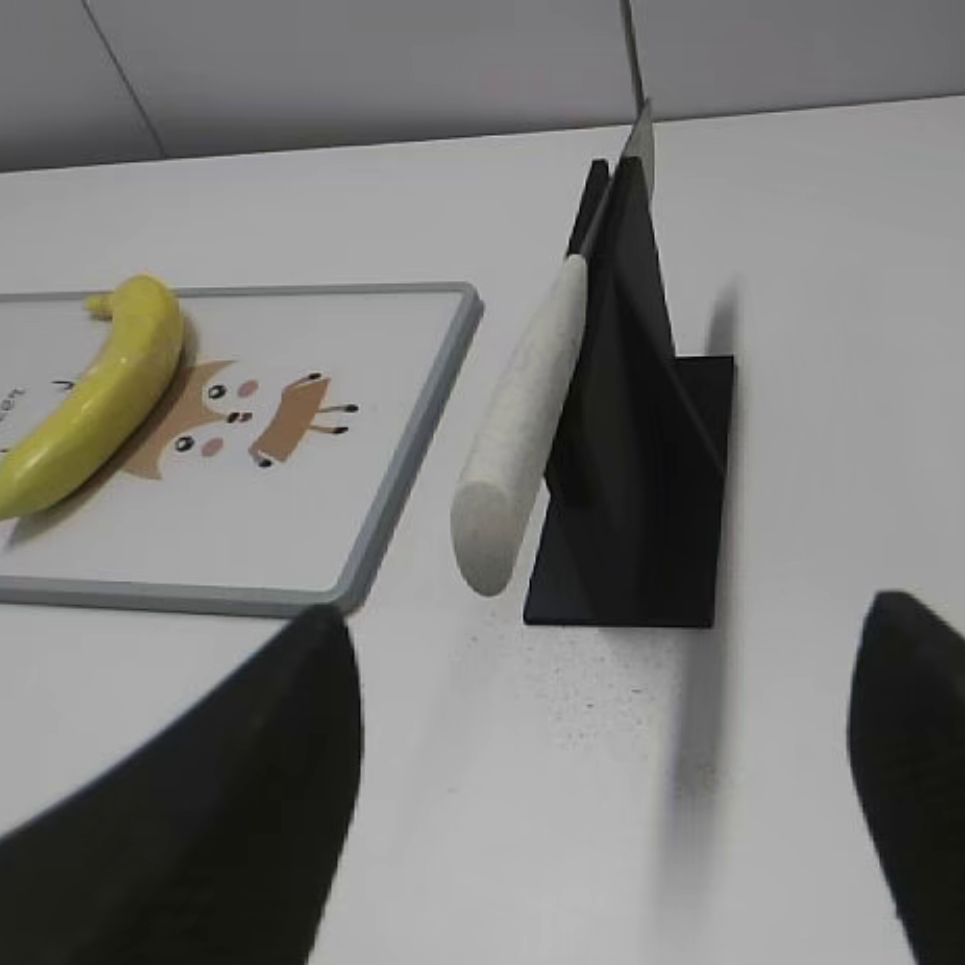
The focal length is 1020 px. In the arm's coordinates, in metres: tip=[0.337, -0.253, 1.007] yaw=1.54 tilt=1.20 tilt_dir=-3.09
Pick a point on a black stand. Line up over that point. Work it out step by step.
Black stand: pixel (649, 449)
Where the gripper would land: below the picture
Error right in the picture ≈ -0.019 m
Error up in the picture ≈ 0.235 m
Picture right, in the arm's axes = (cos(yaw), sin(yaw)) = (cos(1.54), sin(1.54)) = (0.031, 1.000)
Picture up, in the arm's axes = (-sin(yaw), cos(yaw)) = (-1.000, 0.031)
Move = error right · picture right + error up · picture up = -0.019 · (0.031, 1.000) + 0.235 · (-1.000, 0.031) = (-0.236, -0.012) m
New position = tip + move = (0.337, -0.253) + (-0.236, -0.012) = (0.101, -0.265) m
Length of the move = √((-0.236)² + (-0.012)²) = 0.236 m
Already lined up (within 0.02 m)? 0.236 ≥ 0.02, so no
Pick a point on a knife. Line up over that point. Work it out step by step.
Knife: pixel (530, 407)
Where the gripper would land: below the picture
Error right in the picture ≈ -0.038 m
Error up in the picture ≈ 0.148 m
Picture right, in the arm's axes = (cos(yaw), sin(yaw)) = (cos(1.54), sin(1.54)) = (0.031, 1.000)
Picture up, in the arm's axes = (-sin(yaw), cos(yaw)) = (-1.000, 0.031)
Move = error right · picture right + error up · picture up = -0.038 · (0.031, 1.000) + 0.148 · (-1.000, 0.031) = (-0.149, -0.033) m
New position = tip + move = (0.337, -0.253) + (-0.149, -0.033) = (0.188, -0.286) m
Length of the move = √((-0.149)² + (-0.033)²) = 0.153 m
Already lined up (within 0.02 m)? 0.153 ≥ 0.02, so no
